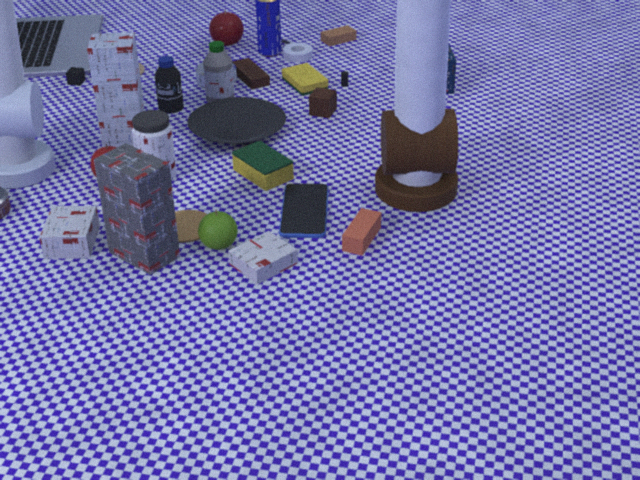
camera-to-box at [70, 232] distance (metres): 1.6
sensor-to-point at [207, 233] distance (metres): 1.6
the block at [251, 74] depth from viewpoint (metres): 2.1
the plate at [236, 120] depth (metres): 1.9
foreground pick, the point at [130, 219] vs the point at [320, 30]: point at [130, 219]
